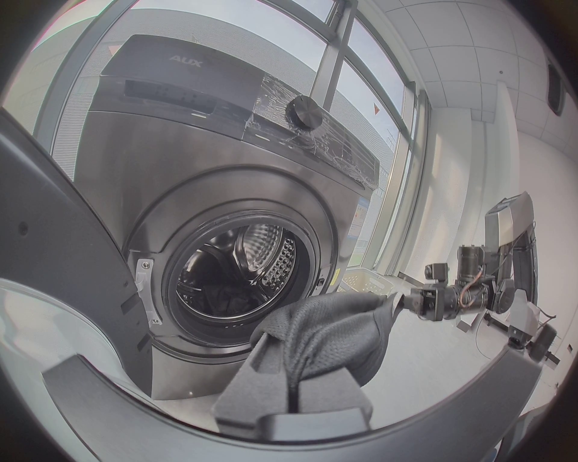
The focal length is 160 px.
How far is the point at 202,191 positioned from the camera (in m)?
0.19

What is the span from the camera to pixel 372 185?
37.8cm

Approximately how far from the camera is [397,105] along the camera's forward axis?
136.9cm

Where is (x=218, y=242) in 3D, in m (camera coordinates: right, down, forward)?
(-0.244, 0.042, 0.512)

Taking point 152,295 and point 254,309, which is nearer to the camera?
point 152,295

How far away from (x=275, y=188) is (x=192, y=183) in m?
0.12

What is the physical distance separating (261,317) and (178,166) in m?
0.41

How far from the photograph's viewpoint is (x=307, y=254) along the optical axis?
34.5 centimetres

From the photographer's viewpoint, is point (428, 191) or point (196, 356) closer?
point (196, 356)

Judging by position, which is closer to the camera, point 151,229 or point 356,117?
point 151,229

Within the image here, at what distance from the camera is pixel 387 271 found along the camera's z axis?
6.271 feet

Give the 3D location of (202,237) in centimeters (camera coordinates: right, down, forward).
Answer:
(-12.2, 0.9, 20.5)

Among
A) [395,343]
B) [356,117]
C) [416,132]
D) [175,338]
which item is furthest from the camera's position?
[416,132]

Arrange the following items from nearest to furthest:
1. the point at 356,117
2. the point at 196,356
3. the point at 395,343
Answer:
1. the point at 196,356
2. the point at 395,343
3. the point at 356,117

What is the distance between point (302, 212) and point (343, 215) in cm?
11.9

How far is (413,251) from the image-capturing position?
6.229 ft

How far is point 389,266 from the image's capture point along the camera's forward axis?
6.209 ft

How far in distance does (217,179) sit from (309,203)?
6.79 inches

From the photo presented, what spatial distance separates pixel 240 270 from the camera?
23.51 inches

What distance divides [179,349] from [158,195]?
0.31 metres

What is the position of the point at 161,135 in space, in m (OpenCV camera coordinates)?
(-0.148, -0.112, 0.132)

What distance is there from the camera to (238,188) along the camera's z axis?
0.707ft

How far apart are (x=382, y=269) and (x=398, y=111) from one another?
2039 mm
